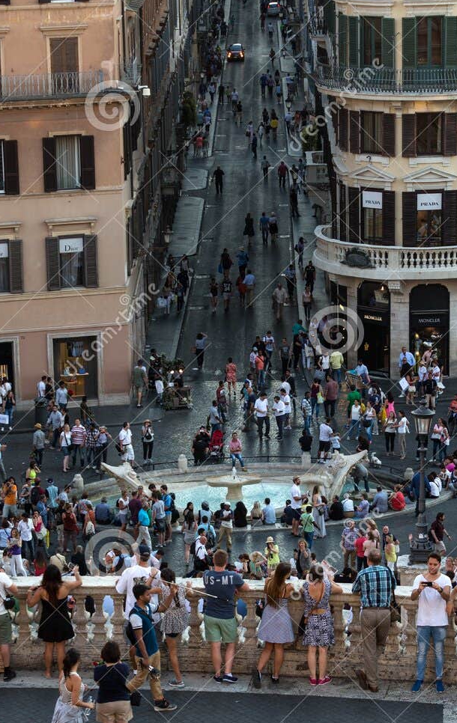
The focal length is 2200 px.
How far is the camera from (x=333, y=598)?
26.9 m

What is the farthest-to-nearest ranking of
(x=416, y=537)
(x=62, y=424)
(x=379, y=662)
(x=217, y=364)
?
(x=217, y=364), (x=62, y=424), (x=416, y=537), (x=379, y=662)

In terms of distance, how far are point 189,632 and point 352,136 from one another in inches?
1792

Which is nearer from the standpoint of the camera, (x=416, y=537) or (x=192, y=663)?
(x=192, y=663)

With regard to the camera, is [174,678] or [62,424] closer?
[174,678]

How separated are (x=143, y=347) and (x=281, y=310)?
694 centimetres

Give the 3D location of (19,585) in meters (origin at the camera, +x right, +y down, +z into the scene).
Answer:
(-2.60, 2.79, 27.33)

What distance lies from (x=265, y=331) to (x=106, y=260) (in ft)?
33.1

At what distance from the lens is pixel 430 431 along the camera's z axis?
60.8 meters

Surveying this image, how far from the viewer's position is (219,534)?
165 ft

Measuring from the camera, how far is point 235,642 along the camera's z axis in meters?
26.9

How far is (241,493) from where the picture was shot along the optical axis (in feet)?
189

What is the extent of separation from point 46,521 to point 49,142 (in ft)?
57.0

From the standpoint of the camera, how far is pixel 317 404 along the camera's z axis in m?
65.8

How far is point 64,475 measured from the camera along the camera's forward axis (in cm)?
5963

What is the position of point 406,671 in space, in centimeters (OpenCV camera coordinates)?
(217, 378, 2669)

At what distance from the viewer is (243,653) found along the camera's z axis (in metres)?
27.2

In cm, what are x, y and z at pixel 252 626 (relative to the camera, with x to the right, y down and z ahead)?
(29, 328, 2716)

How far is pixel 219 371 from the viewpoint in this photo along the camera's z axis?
7218 cm

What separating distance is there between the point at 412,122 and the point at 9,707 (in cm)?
4619

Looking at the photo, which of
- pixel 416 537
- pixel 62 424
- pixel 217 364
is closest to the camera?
pixel 416 537

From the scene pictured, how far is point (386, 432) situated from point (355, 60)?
1444 cm

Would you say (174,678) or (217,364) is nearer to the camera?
(174,678)
